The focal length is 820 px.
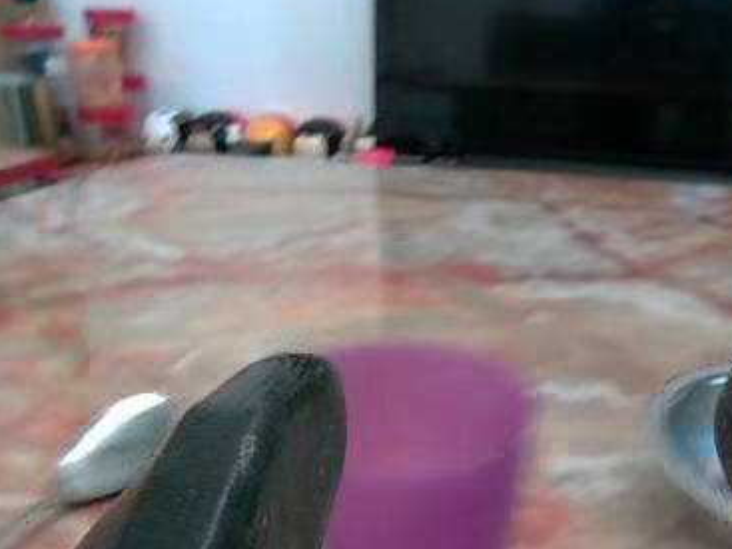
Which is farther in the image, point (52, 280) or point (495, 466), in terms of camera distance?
point (52, 280)

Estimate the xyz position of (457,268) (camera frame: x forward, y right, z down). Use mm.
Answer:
(566, 65, -4)

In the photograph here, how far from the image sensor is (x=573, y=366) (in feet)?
1.336

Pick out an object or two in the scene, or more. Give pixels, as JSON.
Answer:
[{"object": "cup", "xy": [413, 510]}]

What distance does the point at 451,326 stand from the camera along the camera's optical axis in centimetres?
46.4

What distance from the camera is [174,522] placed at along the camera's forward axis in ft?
0.213

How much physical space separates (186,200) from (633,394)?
51.4 centimetres

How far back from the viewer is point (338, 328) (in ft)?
1.527

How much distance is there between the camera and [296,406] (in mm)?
82

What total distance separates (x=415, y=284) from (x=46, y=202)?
414 millimetres

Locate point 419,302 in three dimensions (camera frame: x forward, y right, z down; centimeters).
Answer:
(50.2, 3.4, 1.8)

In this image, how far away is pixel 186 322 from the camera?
1.577ft

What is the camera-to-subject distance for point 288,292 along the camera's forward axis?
523 mm

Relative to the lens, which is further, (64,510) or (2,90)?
(2,90)

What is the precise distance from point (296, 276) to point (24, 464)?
0.790ft

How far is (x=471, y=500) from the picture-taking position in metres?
0.185

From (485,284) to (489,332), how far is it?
8.4 cm

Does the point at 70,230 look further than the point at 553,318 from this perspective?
Yes
